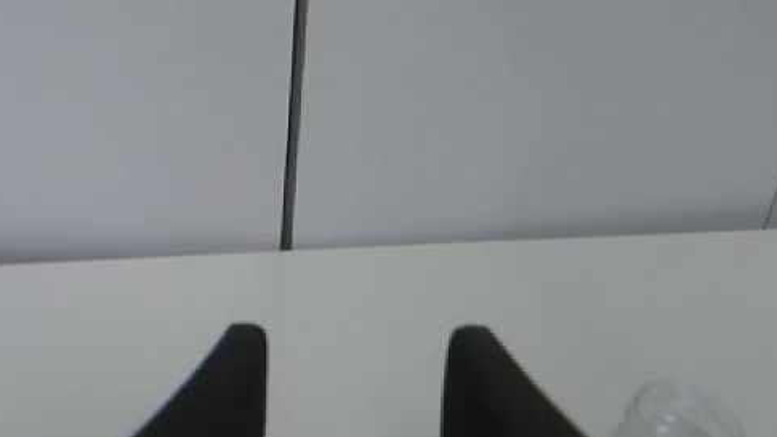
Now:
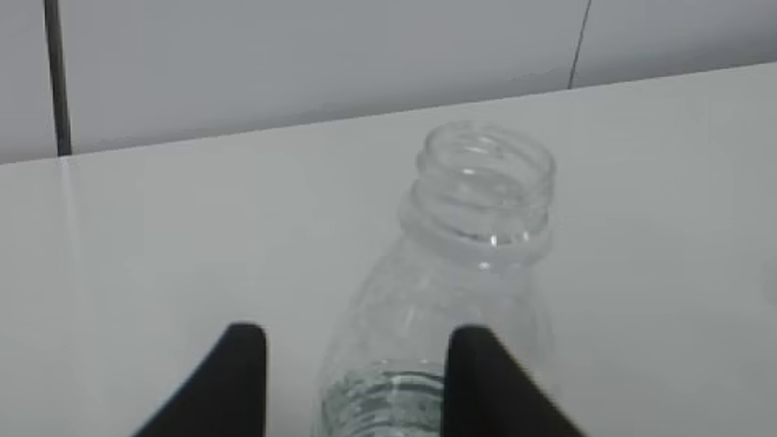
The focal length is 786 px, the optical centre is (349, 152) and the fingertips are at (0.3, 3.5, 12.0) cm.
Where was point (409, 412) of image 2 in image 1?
out of view
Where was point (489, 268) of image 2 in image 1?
out of view
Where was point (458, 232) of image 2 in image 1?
out of view
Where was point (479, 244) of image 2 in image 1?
out of view
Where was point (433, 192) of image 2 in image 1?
[637, 432]
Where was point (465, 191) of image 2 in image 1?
[666, 433]
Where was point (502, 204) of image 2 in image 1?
out of view
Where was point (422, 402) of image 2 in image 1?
out of view
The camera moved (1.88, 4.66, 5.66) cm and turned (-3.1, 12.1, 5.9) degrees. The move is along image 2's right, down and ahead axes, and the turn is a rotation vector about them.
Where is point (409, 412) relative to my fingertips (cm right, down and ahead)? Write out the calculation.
In image 1: out of view, so can't triangulate
Depth ~ 18.1 cm
Right of the camera = (x - centre x) * depth / focal length = (409 - 349) * 18.1 / 786 = 1.4 cm
Down from the camera = (y - centre y) * depth / focal length = (412 - 152) * 18.1 / 786 = 6.0 cm
From the fingertips = (right, down, depth) - fingertips = (1.4, 6.0, 18.1) - (0.3, 3.5, 12.0) = (1.1, 2.5, 6.1) cm
Between the fingers? no
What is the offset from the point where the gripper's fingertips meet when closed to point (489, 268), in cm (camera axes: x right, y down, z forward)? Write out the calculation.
In image 1: out of view, so can't triangulate
Depth ~ 17.0 cm
Right of the camera = (x - centre x) * depth / focal length = (489 - 349) * 17.0 / 786 = 3.0 cm
Down from the camera = (y - centre y) * depth / focal length = (268 - 152) * 17.0 / 786 = 2.5 cm
From the fingertips = (right, down, depth) - fingertips = (3.0, 2.5, 17.0) - (0.3, 3.5, 12.0) = (2.7, -1.0, 5.0) cm
Between the fingers? no
